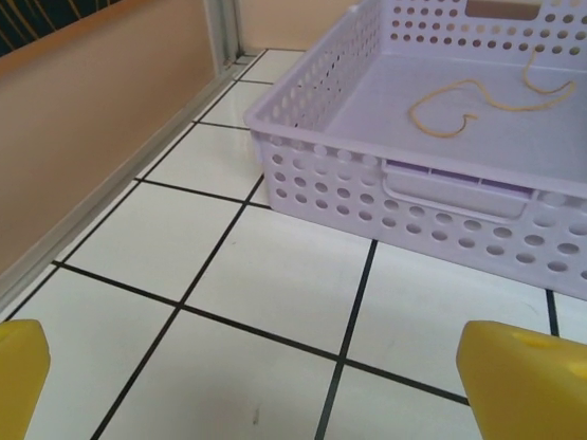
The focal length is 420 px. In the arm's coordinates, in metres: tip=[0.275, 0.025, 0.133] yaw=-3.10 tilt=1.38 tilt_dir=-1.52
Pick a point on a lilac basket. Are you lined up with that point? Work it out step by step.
Lilac basket: at (354, 197)
Going straight down, the gripper lands: below the image
Gap right in the image ~ 0.058 m
Gap up in the image ~ 0.150 m
Image right, in the arm's axes = (cos(yaw), sin(yaw)) = (cos(-3.10), sin(-3.10)) = (-0.999, -0.042)
Image up, in the arm's axes = (-sin(yaw), cos(yaw)) = (0.042, -0.999)
Move = gap right * image right + gap up * image up = 0.058 * (-0.999, -0.042) + 0.150 * (0.042, -0.999) = (-0.052, -0.152) m
Goal = tip + move = (0.275, 0.025) + (-0.052, -0.152) = (0.223, -0.127) m
Length of the move = sqrt((-0.052)**2 + (-0.152)**2) = 0.161 m
Lined up (within 0.02 m)? 0.161 >= 0.02, so no
